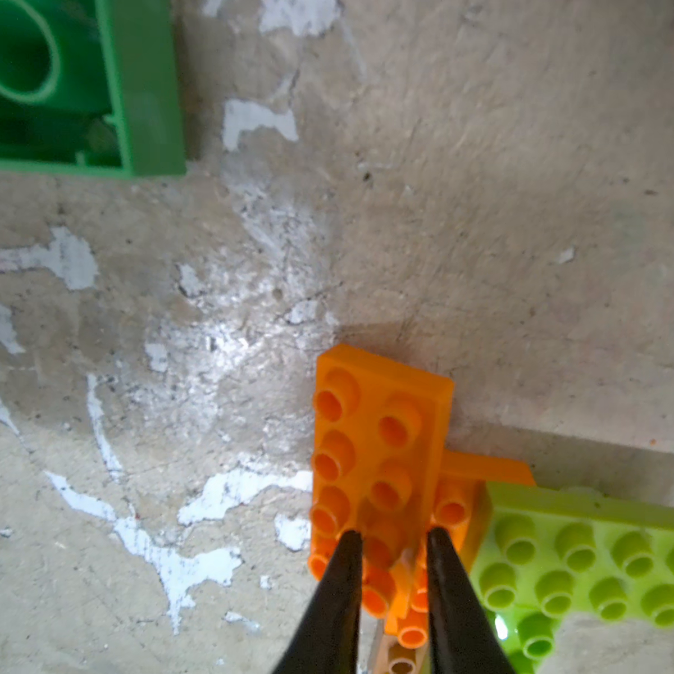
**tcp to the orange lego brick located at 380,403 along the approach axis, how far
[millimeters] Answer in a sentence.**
Counting only the direction the gripper points, the orange lego brick located at 380,403 is ahead of the jaw tips by 9 mm.

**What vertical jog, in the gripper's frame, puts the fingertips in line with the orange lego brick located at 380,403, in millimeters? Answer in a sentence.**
Aligning the fingers with the orange lego brick located at 380,403, as seen in the wrist camera, takes a vertical move of 36 mm up.

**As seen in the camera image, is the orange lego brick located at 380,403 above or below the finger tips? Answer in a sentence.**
The orange lego brick located at 380,403 appears above the finger tips in the camera image.

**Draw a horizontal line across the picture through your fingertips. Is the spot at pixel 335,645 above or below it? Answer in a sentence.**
The spot at pixel 335,645 appears below the fingertips in the picture.

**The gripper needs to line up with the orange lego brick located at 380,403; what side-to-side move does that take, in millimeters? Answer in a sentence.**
I need to move sideways to line up with the orange lego brick located at 380,403, and the move is 3 mm to the left.

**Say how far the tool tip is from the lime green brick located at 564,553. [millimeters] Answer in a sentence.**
From the end effector fingertips to the lime green brick located at 564,553 it is 42 mm.

